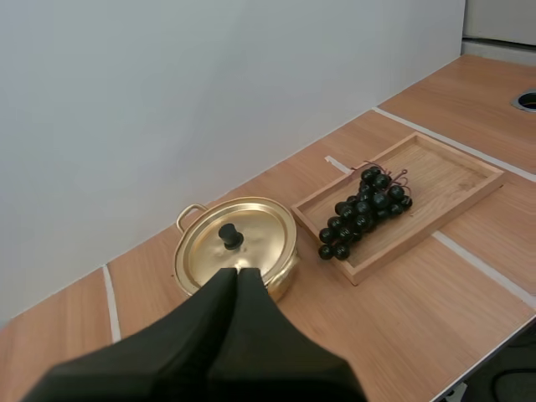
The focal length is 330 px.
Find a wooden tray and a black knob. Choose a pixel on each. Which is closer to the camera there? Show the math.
Wooden tray: pixel (449, 180), depth ~ 48.4 cm
Black knob: pixel (231, 238), depth ~ 41.0 cm
Compare the depths: 41.0 < 48.4
Closer: black knob
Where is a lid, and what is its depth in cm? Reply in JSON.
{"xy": [248, 232], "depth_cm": 43.6}
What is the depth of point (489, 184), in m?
0.443
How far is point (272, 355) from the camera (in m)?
0.058
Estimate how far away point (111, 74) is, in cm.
44.1
